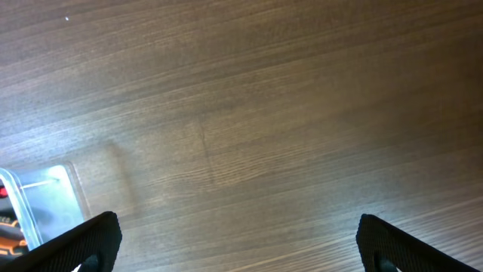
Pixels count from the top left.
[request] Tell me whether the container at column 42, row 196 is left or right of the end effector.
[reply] left
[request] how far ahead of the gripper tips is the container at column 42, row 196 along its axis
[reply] 7.9 in
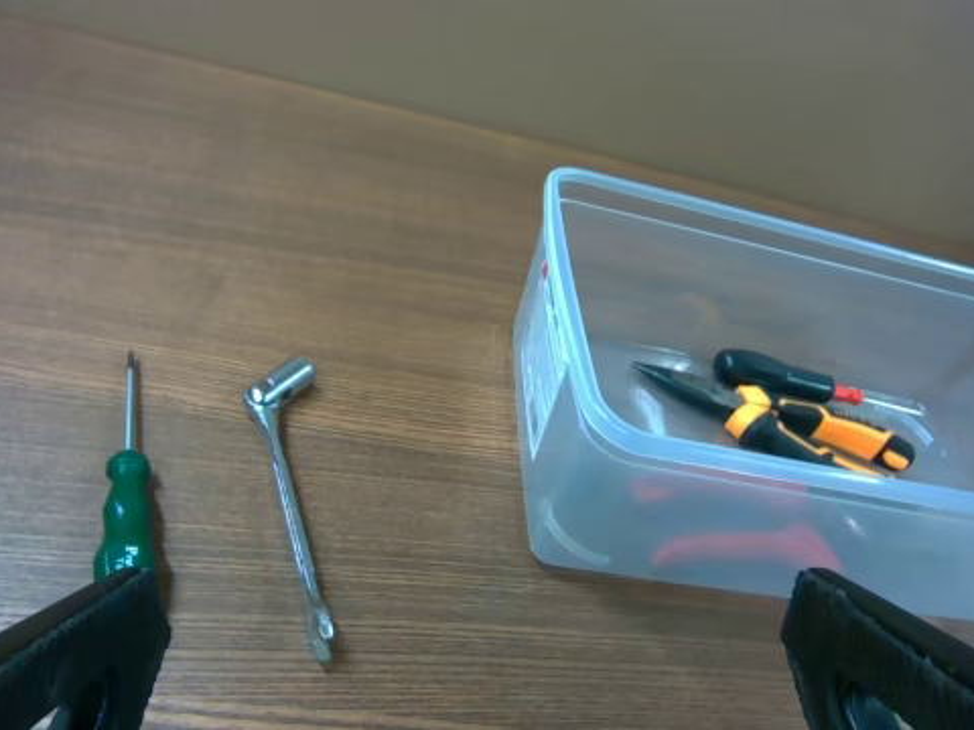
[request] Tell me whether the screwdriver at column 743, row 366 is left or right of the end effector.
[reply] right
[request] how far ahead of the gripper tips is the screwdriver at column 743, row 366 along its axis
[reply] 11.0 in
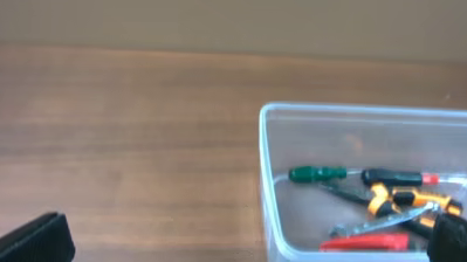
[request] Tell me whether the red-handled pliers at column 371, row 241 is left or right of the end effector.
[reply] right
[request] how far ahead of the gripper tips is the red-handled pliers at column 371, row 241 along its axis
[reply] 8.3 in
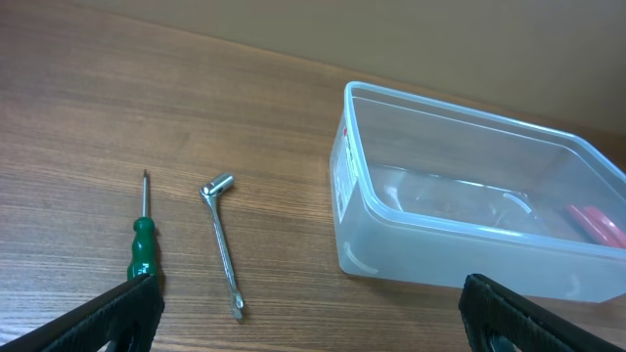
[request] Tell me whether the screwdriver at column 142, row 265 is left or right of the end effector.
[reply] left
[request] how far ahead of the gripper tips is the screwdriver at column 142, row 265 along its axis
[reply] 3.9 in
